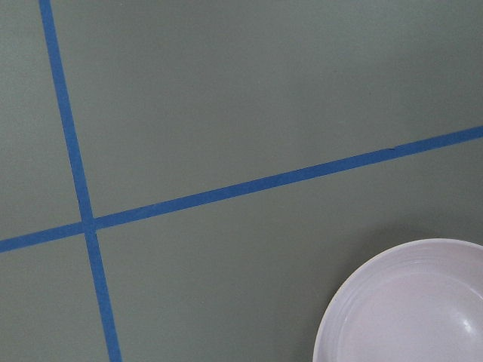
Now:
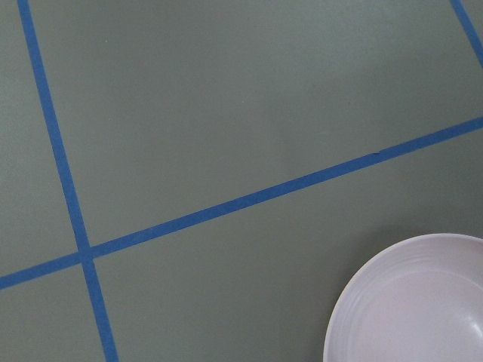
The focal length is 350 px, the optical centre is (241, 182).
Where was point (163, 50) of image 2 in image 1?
[180, 19]
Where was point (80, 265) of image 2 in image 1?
[83, 235]
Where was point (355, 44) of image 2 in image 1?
[384, 30]
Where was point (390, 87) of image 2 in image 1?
[415, 79]
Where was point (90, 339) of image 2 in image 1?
[89, 307]
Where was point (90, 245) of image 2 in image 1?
[94, 216]
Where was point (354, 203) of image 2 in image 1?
[362, 198]
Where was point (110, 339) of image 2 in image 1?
[108, 309]
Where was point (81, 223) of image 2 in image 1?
[86, 193]
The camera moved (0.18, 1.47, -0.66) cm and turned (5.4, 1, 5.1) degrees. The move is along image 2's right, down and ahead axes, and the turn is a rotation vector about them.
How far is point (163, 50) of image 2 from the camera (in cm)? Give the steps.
Match in image 1: (180, 19)
Lens distortion: small
Corrected for the turn = (180, 19) rotated by (-5.4, -1, -5.1) degrees = (164, 63)
Parallax in y = 63 - 50 = 13 px
Pixels from centre = 63 - 182 = -119 px
Depth = (focal length × move down - pixels from centre × move ahead) / parallax = (350 × 1.47 - (-119) × (-0.66)) / 13 = (514.5 - 78.54) / 13 = 435.96 / 13 = 33.5 cm
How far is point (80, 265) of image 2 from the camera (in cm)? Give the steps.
Match in image 1: (83, 235)
Lens distortion: small
Corrected for the turn = (83, 235) rotated by (-5.4, -1, -5.1) degrees = (79, 285)
Parallax in y = 285 - 265 = 20 px
Pixels from centre = 285 - 182 = 103 px
Depth = (focal length × move down - pixels from centre × move ahead) / parallax = (350 × 1.47 - 103 × (-0.66)) / 20 = (514.5 - (-67.98)) / 20 = 582.48 / 20 = 29.1 cm
